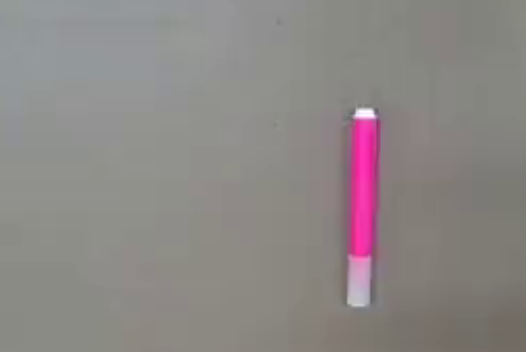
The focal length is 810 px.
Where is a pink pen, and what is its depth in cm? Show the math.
Location: (364, 117)
Edges: (358, 307), (365, 109)
Apparent size = sqrt((365 - 358)**2 + (307 - 109)**2) = 198 px
Physical size ~ 13.4 cm
Depth = focal length * physical size / apparent size = 810 * 13.4 / 198 = 54.8 cm
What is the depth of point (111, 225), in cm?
56.3
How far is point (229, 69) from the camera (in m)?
0.534
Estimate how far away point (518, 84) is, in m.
0.527
